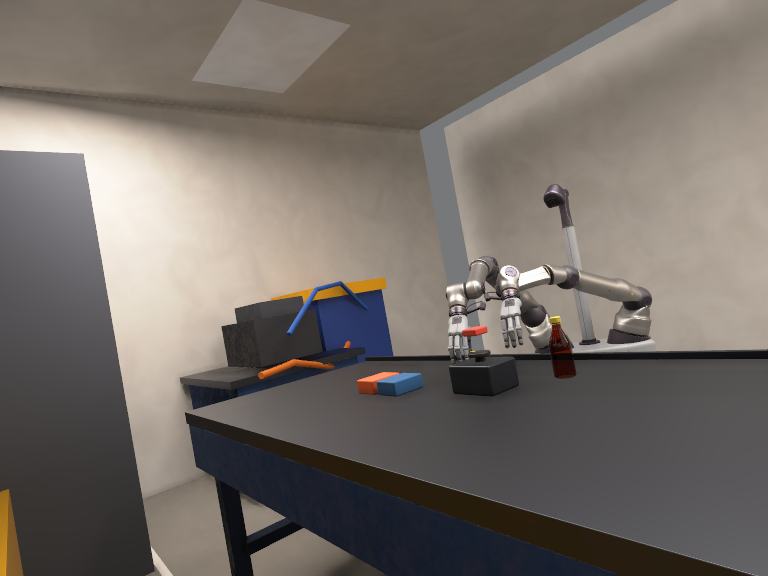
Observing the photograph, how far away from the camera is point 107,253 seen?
3.651 m

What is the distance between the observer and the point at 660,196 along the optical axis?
14.155 ft

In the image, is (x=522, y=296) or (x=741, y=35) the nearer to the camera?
(x=522, y=296)

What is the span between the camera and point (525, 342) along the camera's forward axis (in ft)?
18.527

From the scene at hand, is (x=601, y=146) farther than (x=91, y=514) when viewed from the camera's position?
Yes

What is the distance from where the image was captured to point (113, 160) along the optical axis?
12.326 ft

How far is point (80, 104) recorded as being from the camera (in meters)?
3.664

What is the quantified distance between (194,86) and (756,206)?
4607 millimetres

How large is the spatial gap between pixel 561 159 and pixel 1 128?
485.1cm

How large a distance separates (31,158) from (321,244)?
8.960ft

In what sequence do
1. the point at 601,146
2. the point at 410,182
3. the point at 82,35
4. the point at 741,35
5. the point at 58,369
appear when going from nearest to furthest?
the point at 58,369
the point at 82,35
the point at 741,35
the point at 601,146
the point at 410,182

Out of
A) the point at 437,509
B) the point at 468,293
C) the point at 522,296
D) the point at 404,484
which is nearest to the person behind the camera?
the point at 437,509

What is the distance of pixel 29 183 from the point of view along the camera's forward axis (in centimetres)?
233.0

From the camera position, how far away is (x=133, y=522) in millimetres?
2421

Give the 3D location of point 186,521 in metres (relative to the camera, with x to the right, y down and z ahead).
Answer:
(-1.254, 1.482, 3.022)

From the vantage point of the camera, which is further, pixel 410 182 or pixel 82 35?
pixel 410 182

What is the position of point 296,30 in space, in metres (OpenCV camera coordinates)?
(-0.615, -1.809, 3.343)

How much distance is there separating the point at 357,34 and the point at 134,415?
332.5cm

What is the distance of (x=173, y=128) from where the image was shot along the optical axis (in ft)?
13.365

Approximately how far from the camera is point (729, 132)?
3859 millimetres

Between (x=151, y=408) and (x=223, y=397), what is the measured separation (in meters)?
0.875

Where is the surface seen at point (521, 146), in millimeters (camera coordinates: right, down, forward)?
(1545, -1590, 5349)

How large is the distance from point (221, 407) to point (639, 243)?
13.454ft
